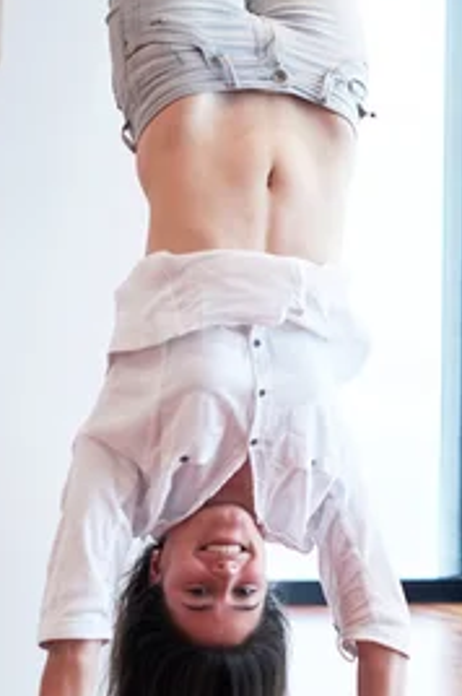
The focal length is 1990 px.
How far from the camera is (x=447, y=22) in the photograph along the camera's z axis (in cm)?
685

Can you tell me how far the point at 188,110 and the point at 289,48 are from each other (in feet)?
0.65

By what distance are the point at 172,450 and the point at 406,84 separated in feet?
14.0

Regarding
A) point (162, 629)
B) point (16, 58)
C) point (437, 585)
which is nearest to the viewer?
point (162, 629)

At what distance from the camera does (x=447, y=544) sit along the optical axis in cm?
682

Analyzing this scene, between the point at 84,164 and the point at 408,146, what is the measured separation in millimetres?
3679

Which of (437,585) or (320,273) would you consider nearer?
(320,273)

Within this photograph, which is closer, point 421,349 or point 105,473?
point 105,473

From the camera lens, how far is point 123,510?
2.72 m

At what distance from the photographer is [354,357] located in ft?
9.48

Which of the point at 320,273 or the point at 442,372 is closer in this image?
the point at 320,273

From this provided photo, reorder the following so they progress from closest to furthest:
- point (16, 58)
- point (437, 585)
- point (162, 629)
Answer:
point (162, 629), point (16, 58), point (437, 585)

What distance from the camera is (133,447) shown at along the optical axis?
2728 mm

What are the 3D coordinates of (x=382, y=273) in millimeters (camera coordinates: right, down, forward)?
(515, -250, 6736)

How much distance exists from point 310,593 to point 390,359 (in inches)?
32.7

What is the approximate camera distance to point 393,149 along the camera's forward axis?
22.1ft

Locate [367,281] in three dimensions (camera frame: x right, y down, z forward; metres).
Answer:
(0.46, -0.22, 6.71)

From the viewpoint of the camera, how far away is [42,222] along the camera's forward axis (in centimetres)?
319

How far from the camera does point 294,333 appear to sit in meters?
2.77

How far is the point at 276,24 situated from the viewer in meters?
2.99

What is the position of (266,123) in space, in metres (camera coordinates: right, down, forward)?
(0.05, -0.33, 2.92)

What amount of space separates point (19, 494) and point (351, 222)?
3.67 meters

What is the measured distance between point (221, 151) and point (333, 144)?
0.71ft
